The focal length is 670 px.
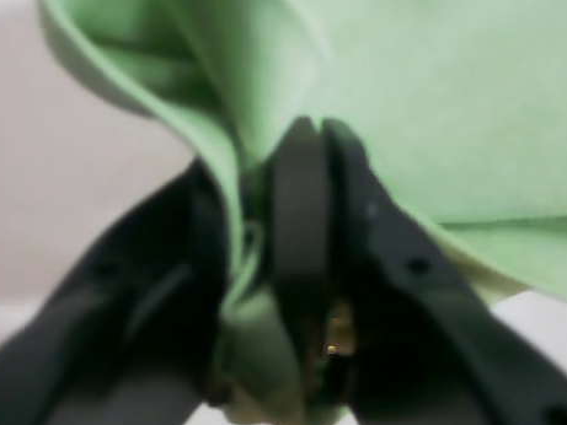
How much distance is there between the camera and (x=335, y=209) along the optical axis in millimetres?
100

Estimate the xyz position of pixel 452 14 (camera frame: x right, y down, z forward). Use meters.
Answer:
(0.039, -0.046, 0.154)

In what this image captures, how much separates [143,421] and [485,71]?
4.50 inches

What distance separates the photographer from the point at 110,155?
19.9 cm

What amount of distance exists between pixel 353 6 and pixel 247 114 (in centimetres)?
5.0

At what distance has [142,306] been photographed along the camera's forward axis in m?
0.082

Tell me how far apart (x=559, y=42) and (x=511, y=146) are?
0.027 m

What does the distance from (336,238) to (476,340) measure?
29 mm

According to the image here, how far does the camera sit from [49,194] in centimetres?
20.5

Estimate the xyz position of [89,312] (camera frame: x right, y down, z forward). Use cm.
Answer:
(-2.3, 1.2, 7.8)

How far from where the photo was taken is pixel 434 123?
158 millimetres

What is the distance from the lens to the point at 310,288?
0.301 ft

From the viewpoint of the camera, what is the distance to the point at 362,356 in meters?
0.098

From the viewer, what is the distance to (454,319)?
0.077m

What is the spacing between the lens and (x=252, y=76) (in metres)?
0.114

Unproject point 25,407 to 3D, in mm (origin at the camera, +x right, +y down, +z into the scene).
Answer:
(-25, 19, 64)

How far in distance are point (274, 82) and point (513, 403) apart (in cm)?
6.9
